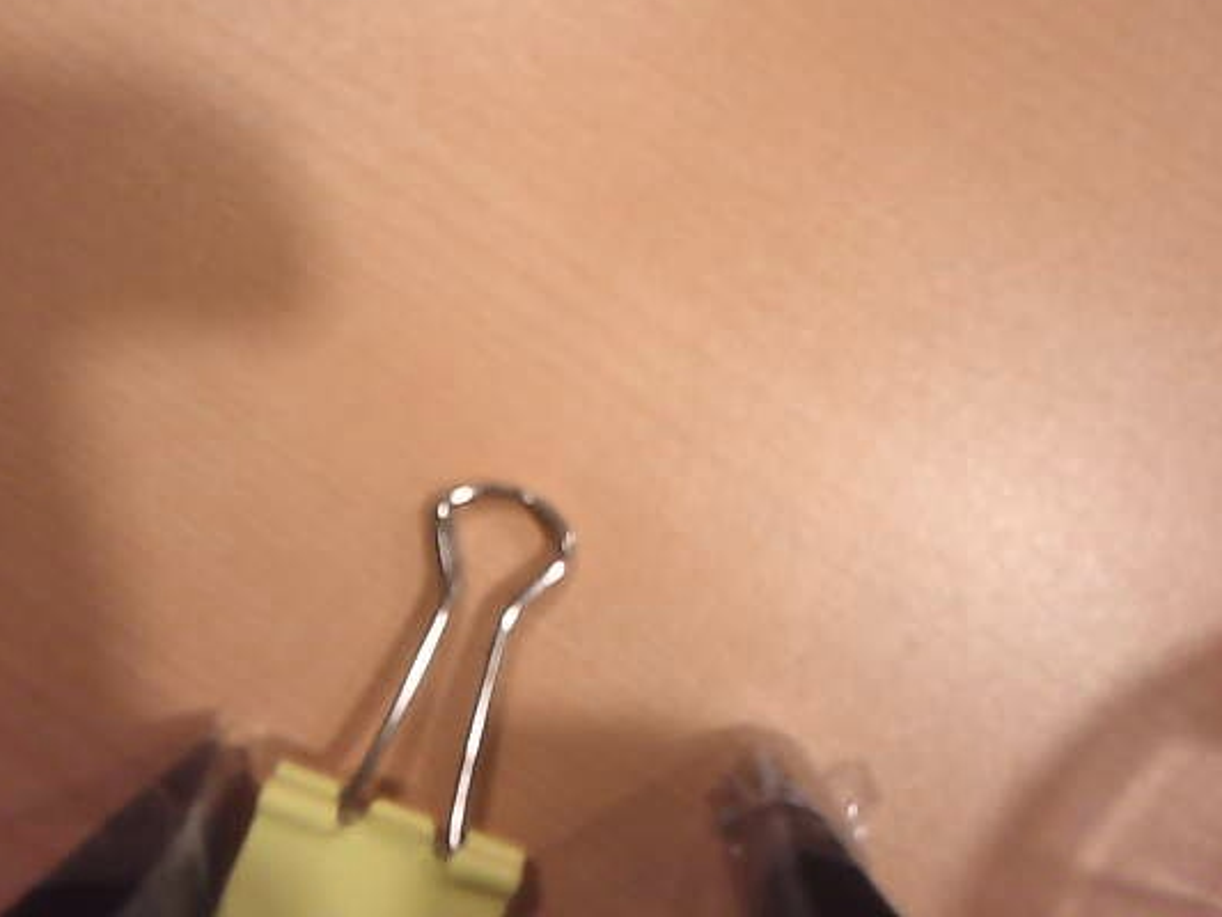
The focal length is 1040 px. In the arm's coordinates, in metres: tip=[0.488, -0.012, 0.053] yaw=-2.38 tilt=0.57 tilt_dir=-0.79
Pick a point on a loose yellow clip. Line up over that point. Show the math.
Loose yellow clip: pixel (393, 860)
Spot straight below the gripper: (484, 777)
Gap right in the picture: about -0.008 m
Gap up in the picture: about -0.007 m
Picture right, in the arm's axes = (cos(yaw), sin(yaw)) = (cos(-2.38), sin(-2.38)) = (-0.724, -0.690)
Picture up, in the arm's axes = (-sin(yaw), cos(yaw)) = (0.690, -0.724)
Move = gap right * picture right + gap up * picture up = -0.008 * (-0.724, -0.690) + (-0.007) * (0.690, -0.724) = (0.001, 0.011) m
Goal = tip + move = (0.488, -0.012) + (0.001, 0.011) = (0.489, -0.001) m
Length of the move = sqrt(0.001^2 + 0.011^2) = 0.011 m
Lined up to begin with (within 0.02 m)? 0.011 < 0.02, so yes
